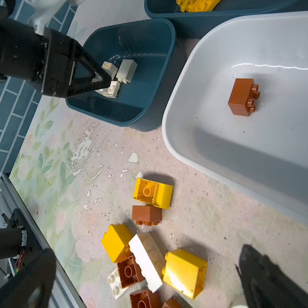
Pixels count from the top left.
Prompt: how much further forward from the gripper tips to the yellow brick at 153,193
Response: About 0.16 metres

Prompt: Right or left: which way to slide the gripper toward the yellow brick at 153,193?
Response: Right

